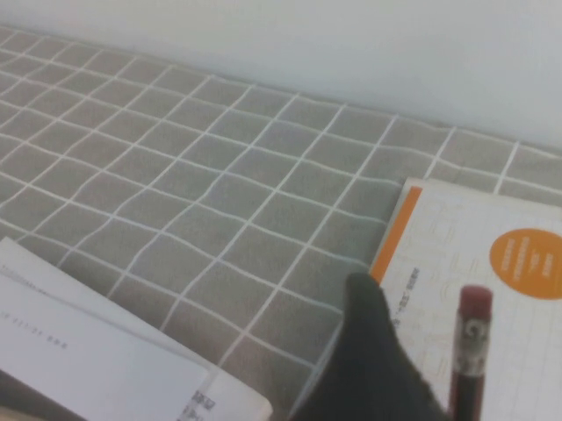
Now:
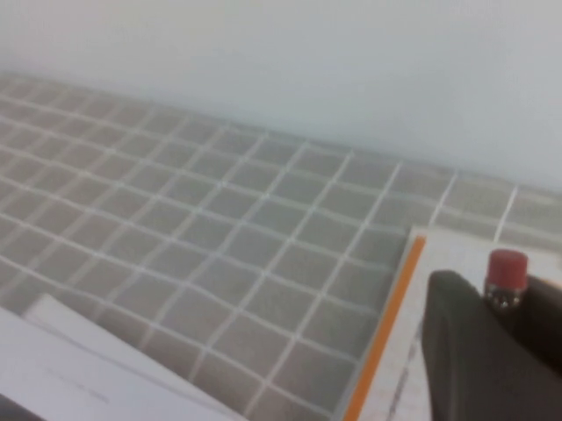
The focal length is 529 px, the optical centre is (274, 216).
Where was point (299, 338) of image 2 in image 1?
[281, 288]
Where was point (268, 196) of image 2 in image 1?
[254, 146]
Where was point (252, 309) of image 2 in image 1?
[232, 259]
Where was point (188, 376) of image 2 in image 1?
[159, 325]
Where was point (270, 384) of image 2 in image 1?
[248, 334]
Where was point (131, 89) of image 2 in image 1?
[112, 37]
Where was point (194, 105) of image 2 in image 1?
[179, 54]
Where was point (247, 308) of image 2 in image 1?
[226, 258]
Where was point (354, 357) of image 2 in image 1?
[339, 309]
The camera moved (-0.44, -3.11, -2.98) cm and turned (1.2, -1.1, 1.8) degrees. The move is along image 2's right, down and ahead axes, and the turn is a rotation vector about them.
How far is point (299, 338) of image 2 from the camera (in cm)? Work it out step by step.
In image 1: (281, 288)
Lens distortion: small
Corrected for the turn = (281, 288) rotated by (-1.2, 1.1, -1.8) degrees = (294, 299)
Shift in y = 299 - 338 = -39 px
Pixels from centre = 299 - 216 = 83 px
Depth = (focal length · move down - pixels from centre · move ahead) / shift = (529 · (-3.11) - 83 · (-2.98)) / (-39) = (-1645.19 - (-247.34)) / (-39) = -1397.85 / (-39) = 35.8 cm
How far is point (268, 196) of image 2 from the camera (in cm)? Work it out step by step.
In image 1: (254, 146)
Lens distortion: small
Corrected for the turn = (254, 146) rotated by (-1.2, 1.1, -1.8) degrees = (262, 158)
Shift in y = 158 - 196 = -38 px
Pixels from centre = 158 - 216 = -58 px
Depth = (focal length · move down - pixels from centre · move ahead) / shift = (529 · (-3.11) - (-58) · (-2.98)) / (-38) = (-1645.19 - 172.84) / (-38) = -1818.03 / (-38) = 47.8 cm
